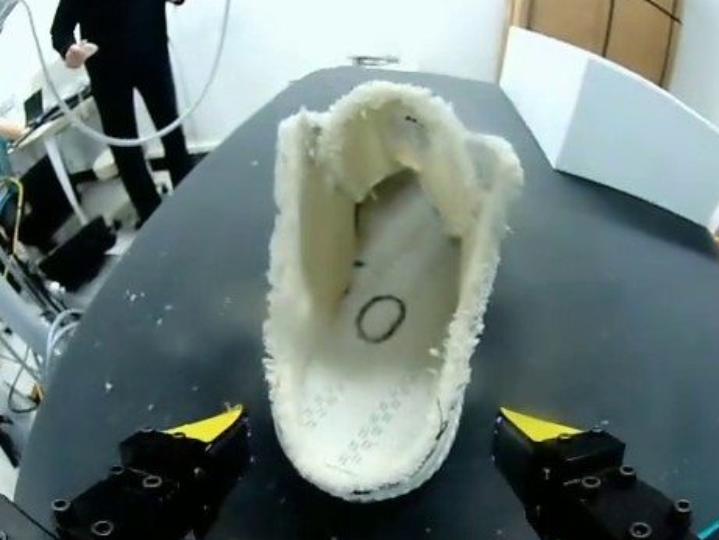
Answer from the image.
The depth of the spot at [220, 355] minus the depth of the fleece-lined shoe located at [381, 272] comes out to -0.025 meters.
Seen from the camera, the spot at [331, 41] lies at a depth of 1.249 meters.
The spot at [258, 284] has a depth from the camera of 0.198 meters.
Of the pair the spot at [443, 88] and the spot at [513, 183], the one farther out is the spot at [443, 88].
